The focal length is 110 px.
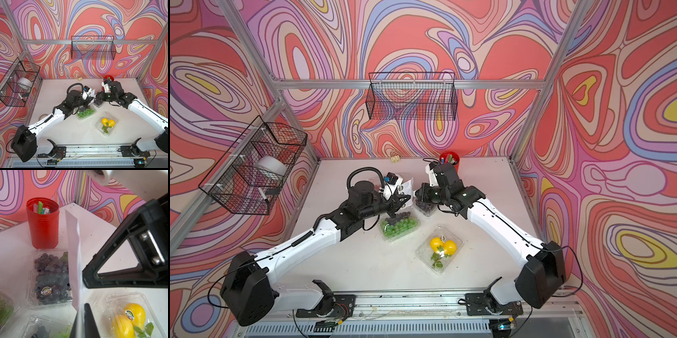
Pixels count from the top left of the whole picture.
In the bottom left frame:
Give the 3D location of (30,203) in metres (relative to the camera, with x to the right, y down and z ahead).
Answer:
(-0.184, -0.165, 0.368)

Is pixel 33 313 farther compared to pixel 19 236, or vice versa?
pixel 19 236

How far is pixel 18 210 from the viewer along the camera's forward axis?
0.497 metres

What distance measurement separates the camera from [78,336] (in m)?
0.064

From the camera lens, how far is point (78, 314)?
3.23 inches

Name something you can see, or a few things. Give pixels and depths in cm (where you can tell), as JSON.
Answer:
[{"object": "lemon box", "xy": [132, 319], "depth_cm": 28.0}, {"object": "white sticker sheet", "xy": [73, 254]}, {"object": "dark grape box", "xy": [50, 277], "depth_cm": 29.9}, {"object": "red pen cup", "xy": [43, 228], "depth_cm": 36.9}]

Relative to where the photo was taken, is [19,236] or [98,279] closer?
[98,279]

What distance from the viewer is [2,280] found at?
0.337 metres

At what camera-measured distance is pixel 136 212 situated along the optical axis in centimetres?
8.7

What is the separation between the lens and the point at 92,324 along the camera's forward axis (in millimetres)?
72

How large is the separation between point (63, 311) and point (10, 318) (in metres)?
0.127

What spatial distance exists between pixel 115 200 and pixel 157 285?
0.642 metres

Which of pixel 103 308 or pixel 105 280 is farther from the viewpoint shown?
pixel 103 308

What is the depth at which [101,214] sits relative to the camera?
740mm

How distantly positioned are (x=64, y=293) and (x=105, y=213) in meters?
0.584

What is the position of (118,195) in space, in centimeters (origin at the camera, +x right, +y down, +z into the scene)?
(20.0, -31.6, 61.1)

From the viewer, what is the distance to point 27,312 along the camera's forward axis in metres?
0.299

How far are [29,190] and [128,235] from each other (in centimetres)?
55.7
